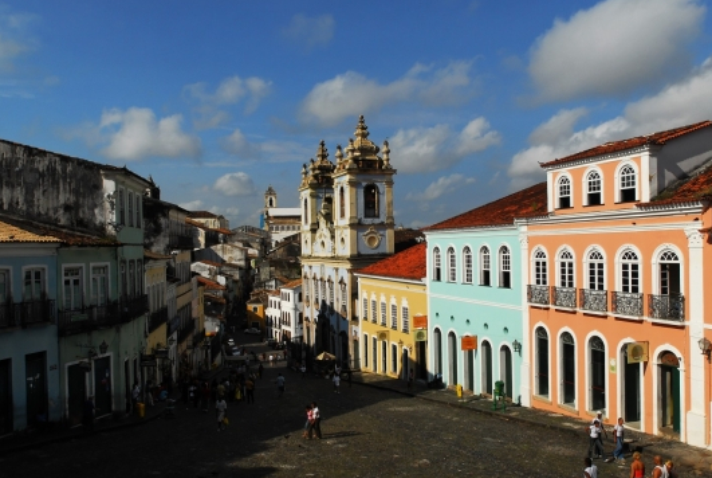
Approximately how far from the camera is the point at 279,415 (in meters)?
29.6

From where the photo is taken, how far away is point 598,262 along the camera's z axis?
992 inches

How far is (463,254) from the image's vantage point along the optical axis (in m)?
34.3

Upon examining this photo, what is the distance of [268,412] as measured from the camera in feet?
100

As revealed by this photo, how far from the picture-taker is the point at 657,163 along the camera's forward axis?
23.1 metres

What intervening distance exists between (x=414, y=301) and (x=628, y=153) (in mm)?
18038

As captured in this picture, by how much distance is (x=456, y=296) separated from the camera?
3505cm

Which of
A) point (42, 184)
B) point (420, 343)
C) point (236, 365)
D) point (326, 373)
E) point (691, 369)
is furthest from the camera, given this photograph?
point (236, 365)

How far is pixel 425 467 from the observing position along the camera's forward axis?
19513 millimetres

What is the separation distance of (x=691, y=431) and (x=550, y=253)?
832 centimetres

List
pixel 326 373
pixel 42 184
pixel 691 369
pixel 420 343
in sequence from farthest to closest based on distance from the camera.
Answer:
pixel 326 373
pixel 420 343
pixel 42 184
pixel 691 369

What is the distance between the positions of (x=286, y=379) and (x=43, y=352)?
81.1 feet

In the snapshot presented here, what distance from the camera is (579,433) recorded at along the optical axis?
931 inches

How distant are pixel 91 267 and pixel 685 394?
63.8 feet

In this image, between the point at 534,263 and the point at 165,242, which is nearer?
the point at 534,263

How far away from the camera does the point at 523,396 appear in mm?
29306

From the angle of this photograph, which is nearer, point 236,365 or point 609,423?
point 609,423

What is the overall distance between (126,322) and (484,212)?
15769mm

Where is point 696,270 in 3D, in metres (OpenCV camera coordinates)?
(9.17, 0.85, 21.13)

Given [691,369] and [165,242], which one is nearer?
[691,369]

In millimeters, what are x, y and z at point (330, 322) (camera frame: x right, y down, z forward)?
(-1871, 6174, 58205)

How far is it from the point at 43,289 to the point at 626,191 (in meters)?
18.3

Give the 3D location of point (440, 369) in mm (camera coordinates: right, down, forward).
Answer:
(3960, 6126, 36908)
